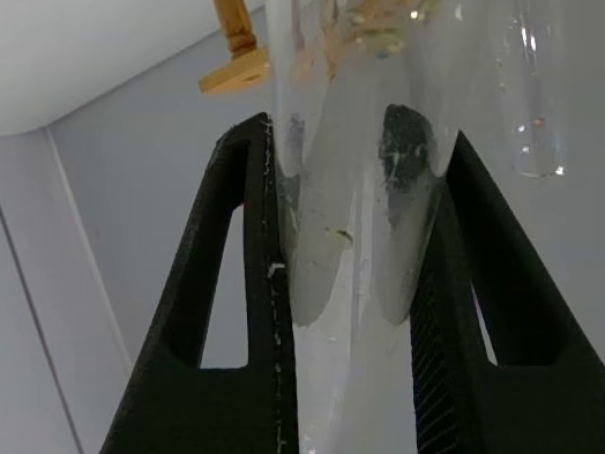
Query: Which is closer: the spot at pixel (12, 161), the spot at pixel (545, 144)? Tell me briefly.
Result: The closer one is the spot at pixel (545, 144).
Query: What's the front-to-back distance from the spot at pixel (73, 5) to the spot at pixel (106, 382), relative to the camera? Tell me briefly.
Result: 319mm more distance.
Query: Where along the depth axis is the spot at pixel (65, 109), counting from the camera? Tell me briefly.
Result: I'd estimate 702mm.
Query: Can you tell how far the spot at pixel (31, 274) is from the camera? Tell me briefly.
Result: 707mm from the camera.
Query: How far into the scene is the spot at pixel (32, 169), counting from the camera? Tell me briefly.
Result: The depth is 732mm.
